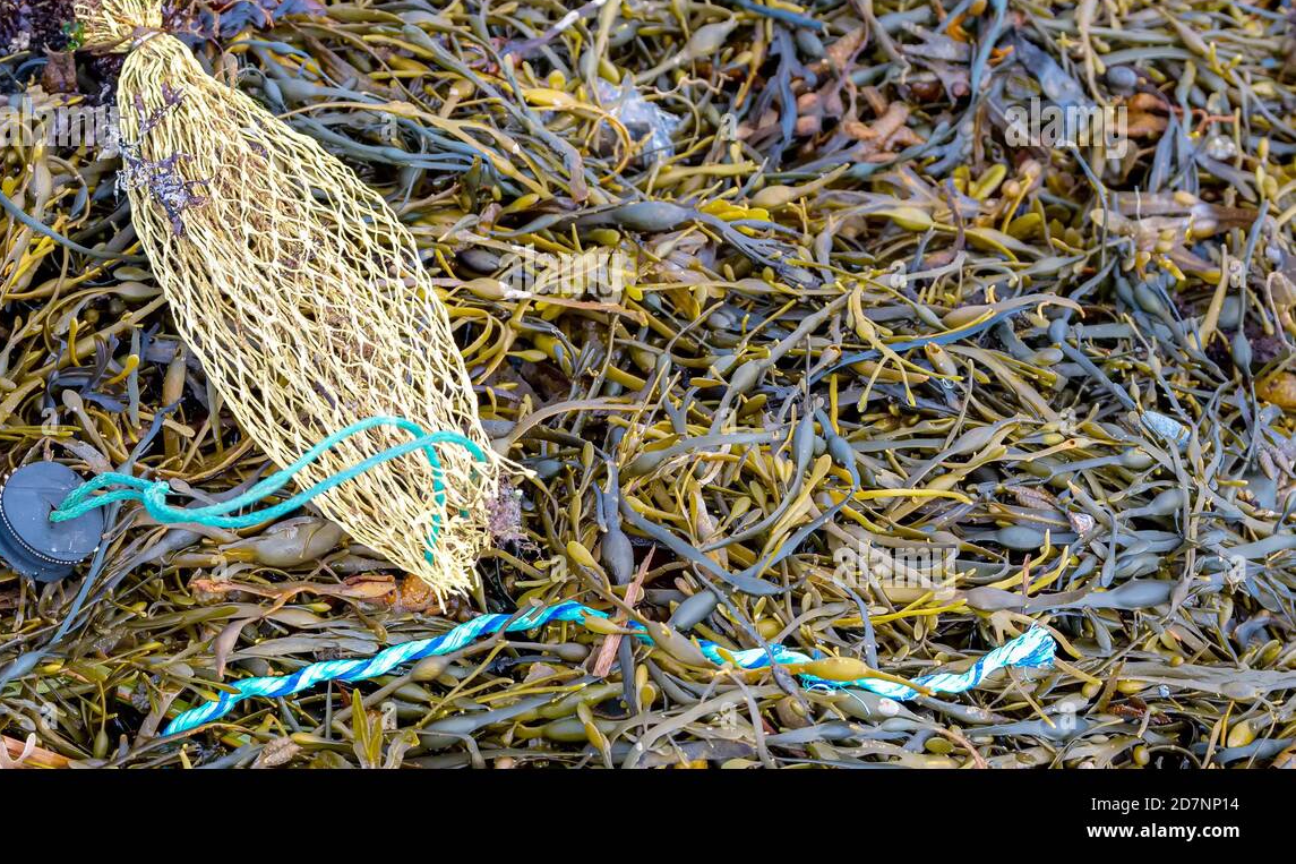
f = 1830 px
Relative to the camera, is the black plastic lid at (35, 525) nearer than the surface at (1251, 376)? (yes/no)
yes
need distance the black plastic lid at (35, 525) to the yellow mesh bag at (297, 297)
Measure in cm. Digits only.
13.4
Could you estimate how far the yellow mesh bag at (297, 297) is from the camera (cm)? Digits only.
72.8
What is the distance between the camera and the blue and white twisted rope at (537, 616) (cm)? Digits only.
71.7
camera to the surface at (1021, 501) distance pls
Measure in cm. Digits only.
77.5
camera to the surface at (672, 383) distance pls
Measure in cm. Digits only.
77.2
I want to know how far the surface at (1251, 376) is from the blue and white twisted rope at (537, 616). Measure in cm. Digits only.
35.7
Report the depth value at the surface at (833, 692). Measure in cm. Digits only.
71.1
